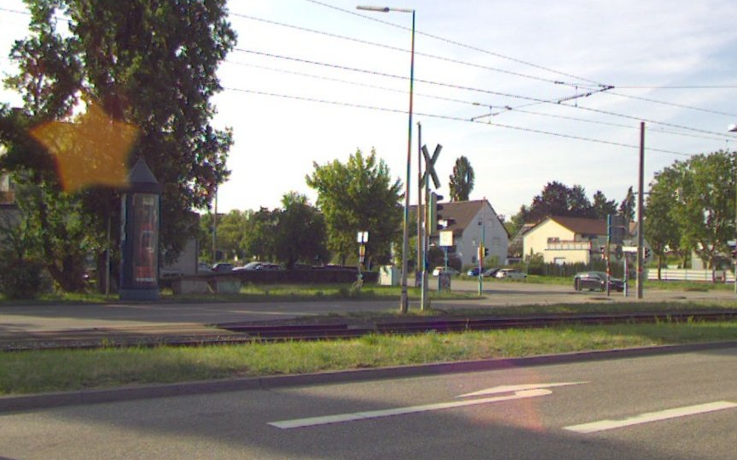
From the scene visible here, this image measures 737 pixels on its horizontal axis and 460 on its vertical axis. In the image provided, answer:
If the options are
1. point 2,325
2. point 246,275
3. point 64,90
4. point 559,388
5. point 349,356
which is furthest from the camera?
point 246,275

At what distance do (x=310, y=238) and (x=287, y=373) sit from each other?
169 ft

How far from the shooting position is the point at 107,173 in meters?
36.2

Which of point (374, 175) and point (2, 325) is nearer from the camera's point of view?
point (2, 325)

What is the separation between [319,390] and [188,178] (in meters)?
35.8

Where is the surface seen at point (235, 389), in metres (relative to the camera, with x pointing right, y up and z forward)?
(-1.37, -1.55, 8.41)

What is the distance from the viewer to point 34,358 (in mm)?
9113

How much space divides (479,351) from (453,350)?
420mm

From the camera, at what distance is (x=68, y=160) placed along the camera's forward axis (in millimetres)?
36158

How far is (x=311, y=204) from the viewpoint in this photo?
62660 millimetres

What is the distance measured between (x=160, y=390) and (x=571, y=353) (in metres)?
6.71

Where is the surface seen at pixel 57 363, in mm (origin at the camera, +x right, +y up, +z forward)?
(-3388, -1392, 8884)

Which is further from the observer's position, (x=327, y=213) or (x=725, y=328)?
(x=327, y=213)

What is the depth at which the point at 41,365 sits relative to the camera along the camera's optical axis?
8552 mm

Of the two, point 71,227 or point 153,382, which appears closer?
point 153,382

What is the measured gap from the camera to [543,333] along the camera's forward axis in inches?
539

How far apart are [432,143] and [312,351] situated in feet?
48.6

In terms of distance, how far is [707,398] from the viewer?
9050 millimetres

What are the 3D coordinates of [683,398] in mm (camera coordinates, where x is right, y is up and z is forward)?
(3285, -1707, 8954)

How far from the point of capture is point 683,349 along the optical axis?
544 inches

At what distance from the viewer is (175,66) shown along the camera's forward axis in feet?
128

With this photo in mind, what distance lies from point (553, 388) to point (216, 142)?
33859 millimetres

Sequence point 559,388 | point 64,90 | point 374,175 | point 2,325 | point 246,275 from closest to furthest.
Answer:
point 559,388, point 2,325, point 64,90, point 246,275, point 374,175
